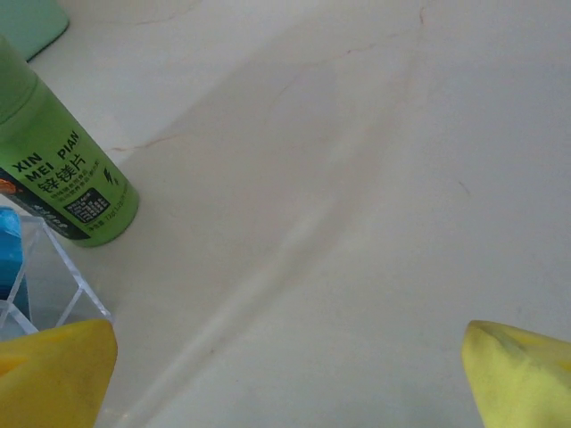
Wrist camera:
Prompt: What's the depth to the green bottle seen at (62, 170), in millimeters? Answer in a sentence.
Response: Seen from the camera, the green bottle seen at (62, 170) lies at a depth of 164 mm.

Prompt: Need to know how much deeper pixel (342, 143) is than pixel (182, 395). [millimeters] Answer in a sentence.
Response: The range offset of pixel (342, 143) beyond pixel (182, 395) is 66 mm.

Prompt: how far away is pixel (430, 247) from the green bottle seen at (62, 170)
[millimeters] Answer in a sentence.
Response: Pixel (430, 247) lies at a distance from the green bottle seen at (62, 170) of about 181 mm.

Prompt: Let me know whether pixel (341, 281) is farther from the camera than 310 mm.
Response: No.

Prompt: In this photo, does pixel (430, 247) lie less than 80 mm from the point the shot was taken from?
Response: No.

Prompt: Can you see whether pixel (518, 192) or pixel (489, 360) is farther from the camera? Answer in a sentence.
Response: For pixel (518, 192) versus pixel (489, 360), the deeper object is pixel (518, 192).

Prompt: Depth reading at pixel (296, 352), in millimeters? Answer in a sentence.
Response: The camera sees pixel (296, 352) at a depth of 156 mm.

